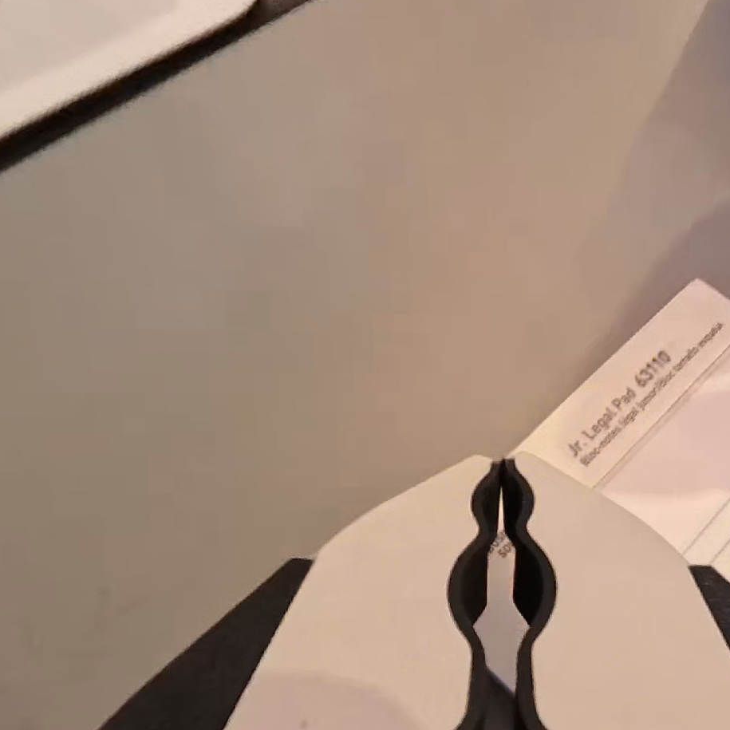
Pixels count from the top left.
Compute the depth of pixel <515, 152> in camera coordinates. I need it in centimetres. 22.6 cm
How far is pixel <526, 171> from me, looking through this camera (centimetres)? 22.1 cm
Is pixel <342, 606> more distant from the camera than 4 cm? Yes
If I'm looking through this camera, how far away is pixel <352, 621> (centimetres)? 8.2 cm
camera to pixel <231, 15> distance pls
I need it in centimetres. 26.9 cm
